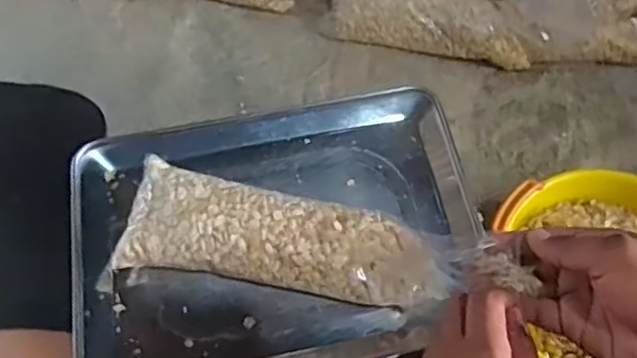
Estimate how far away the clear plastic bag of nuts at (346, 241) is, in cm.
51.0
